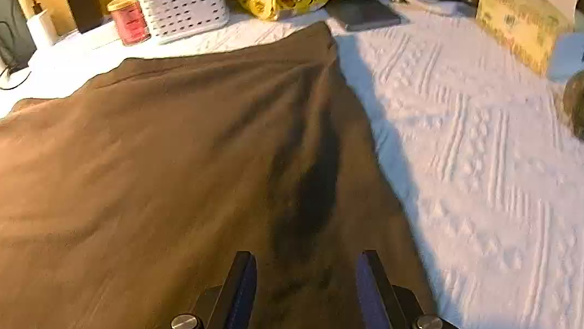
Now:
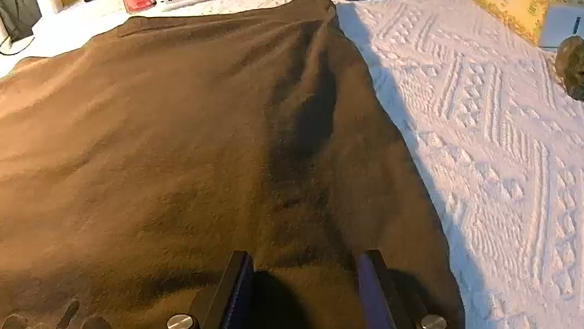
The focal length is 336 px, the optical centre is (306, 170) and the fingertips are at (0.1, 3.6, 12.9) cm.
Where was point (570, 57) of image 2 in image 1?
[578, 96]
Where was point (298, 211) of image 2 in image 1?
[300, 296]
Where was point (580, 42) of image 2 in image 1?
out of view
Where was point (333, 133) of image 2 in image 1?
[336, 203]
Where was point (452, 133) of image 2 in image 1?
[454, 200]
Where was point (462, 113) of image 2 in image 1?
[466, 174]
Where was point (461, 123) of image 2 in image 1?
[464, 187]
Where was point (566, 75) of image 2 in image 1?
[574, 115]
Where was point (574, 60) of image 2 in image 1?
[583, 101]
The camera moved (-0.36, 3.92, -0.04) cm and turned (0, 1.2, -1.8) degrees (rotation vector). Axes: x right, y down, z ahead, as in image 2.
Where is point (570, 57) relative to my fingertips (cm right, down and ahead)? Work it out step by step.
In image 1: (578, 96)
Lens distortion: too large to triangulate
Estimated depth ≈ 19.1 cm
Right of the camera ≈ 20.6 cm
Down from the camera ≈ -8.8 cm
From the fingertips = (right, down, depth) - fingertips = (20.6, -8.8, 19.1) - (0.1, 3.6, 12.9) = (20.5, -12.4, 6.2) cm
Between the fingers? no
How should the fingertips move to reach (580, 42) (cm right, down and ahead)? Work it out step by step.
In image 1: out of view, so can't triangulate
Estimated depth ≈ 18.5 cm
Right of the camera ≈ 21.7 cm
Down from the camera ≈ -10.0 cm
From the fingertips = (right, down, depth) - fingertips = (21.7, -10.0, 18.5) - (0.1, 3.6, 12.9) = (21.6, -13.6, 5.6) cm
Between the fingers? no
